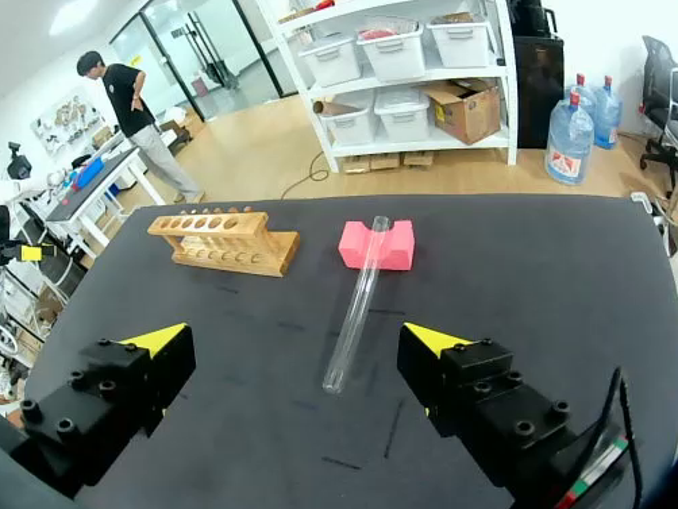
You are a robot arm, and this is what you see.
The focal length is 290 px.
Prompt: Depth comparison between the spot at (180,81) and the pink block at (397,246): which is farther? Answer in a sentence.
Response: The spot at (180,81) is the farther one.

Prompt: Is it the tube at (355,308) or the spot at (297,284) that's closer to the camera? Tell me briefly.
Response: Looks like the tube at (355,308).

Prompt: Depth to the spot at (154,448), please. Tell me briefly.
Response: 24.0 centimeters or so.

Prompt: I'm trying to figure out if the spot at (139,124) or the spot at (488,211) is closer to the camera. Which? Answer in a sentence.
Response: That's the spot at (488,211).

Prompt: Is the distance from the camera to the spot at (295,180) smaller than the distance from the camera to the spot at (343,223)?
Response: no

